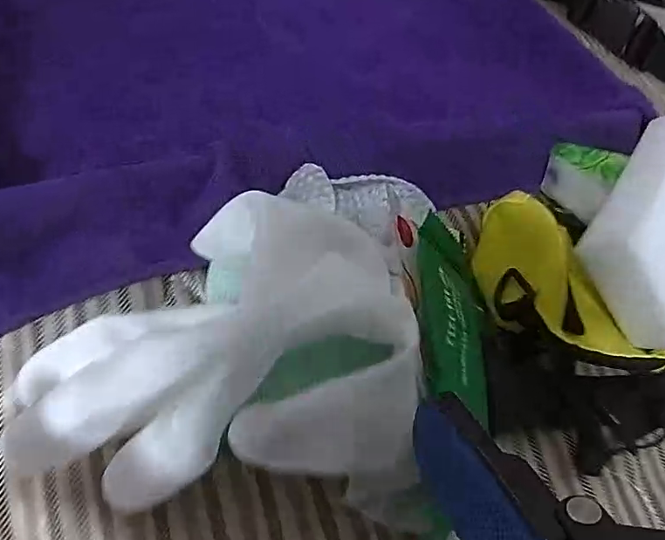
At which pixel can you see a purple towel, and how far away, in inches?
(244, 74), 9.5 inches

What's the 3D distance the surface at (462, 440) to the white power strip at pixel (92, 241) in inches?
I can't spot any white power strip.

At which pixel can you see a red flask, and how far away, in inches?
I can't see the red flask here.

